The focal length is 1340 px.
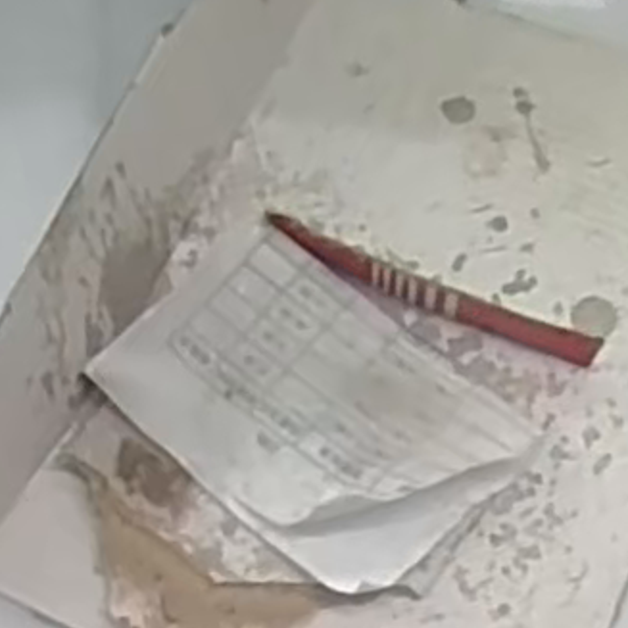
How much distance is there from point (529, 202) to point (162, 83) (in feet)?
0.379

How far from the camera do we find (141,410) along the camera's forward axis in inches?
14.45

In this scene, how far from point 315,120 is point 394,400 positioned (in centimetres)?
9.8

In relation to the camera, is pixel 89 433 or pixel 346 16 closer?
pixel 89 433

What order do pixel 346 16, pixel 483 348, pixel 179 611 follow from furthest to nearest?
1. pixel 346 16
2. pixel 483 348
3. pixel 179 611

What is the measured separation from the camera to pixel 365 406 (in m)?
0.373

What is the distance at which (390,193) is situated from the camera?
0.411 m

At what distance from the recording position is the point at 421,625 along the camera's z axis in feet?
1.147

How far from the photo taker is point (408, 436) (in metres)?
0.367

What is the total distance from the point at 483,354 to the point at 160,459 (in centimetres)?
9.7

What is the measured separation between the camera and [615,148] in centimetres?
41.8

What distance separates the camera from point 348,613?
1.146ft

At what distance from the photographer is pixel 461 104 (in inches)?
16.73

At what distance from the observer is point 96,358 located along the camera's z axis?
0.368 metres

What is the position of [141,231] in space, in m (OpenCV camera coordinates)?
(-0.049, -0.023, 0.381)

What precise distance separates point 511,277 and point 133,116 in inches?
4.70

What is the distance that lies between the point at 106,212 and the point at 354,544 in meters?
0.111

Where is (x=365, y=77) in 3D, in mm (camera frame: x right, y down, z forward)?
(16, -73, 428)

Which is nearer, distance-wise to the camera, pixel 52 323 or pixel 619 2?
pixel 52 323

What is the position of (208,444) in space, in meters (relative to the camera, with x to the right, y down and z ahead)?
(-0.029, 0.036, 0.366)

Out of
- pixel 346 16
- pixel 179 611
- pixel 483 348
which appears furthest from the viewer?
pixel 346 16

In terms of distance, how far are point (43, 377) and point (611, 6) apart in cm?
22.2

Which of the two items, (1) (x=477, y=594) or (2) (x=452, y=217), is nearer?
(1) (x=477, y=594)
